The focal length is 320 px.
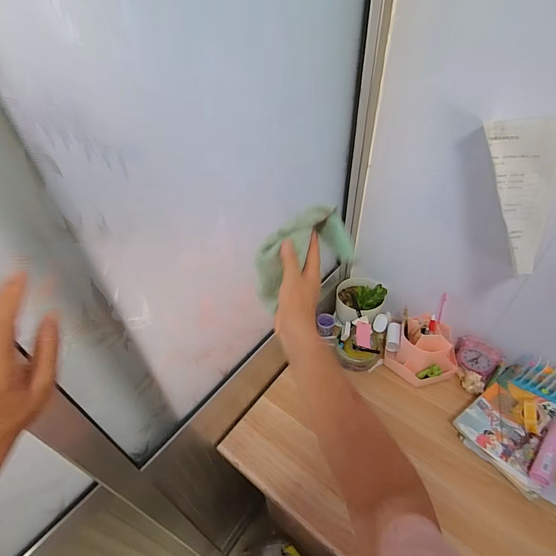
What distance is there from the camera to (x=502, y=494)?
62.3 centimetres

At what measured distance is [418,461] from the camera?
0.69 meters

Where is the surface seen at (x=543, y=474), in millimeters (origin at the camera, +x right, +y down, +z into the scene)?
(524, 389, 608)

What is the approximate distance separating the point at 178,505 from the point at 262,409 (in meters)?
0.28

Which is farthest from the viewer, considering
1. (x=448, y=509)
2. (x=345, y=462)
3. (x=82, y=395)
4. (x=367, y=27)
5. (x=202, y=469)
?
(x=202, y=469)

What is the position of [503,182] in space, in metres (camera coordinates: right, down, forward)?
(0.431, -0.181, 0.612)

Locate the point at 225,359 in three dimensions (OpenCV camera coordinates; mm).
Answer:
(-105, 166, 638)

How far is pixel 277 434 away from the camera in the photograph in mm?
750

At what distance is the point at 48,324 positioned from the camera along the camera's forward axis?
10.70 inches

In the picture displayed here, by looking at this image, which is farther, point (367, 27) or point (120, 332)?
point (367, 27)

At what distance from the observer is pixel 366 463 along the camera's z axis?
0.34 metres

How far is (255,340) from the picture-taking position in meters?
0.67

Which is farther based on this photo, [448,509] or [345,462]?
[448,509]

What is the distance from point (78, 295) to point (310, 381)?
0.905ft

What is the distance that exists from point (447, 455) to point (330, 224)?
588 mm

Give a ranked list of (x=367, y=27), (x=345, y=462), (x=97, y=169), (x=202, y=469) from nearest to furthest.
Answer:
1. (x=97, y=169)
2. (x=345, y=462)
3. (x=367, y=27)
4. (x=202, y=469)

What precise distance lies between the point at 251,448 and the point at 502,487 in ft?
1.73

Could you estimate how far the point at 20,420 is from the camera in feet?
0.83

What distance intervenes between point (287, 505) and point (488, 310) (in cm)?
62.3

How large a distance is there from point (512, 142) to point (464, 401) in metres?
0.58

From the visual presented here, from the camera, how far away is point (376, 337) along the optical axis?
0.85m

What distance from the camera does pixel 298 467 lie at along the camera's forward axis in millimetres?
706

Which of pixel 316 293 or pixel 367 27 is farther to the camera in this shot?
pixel 367 27
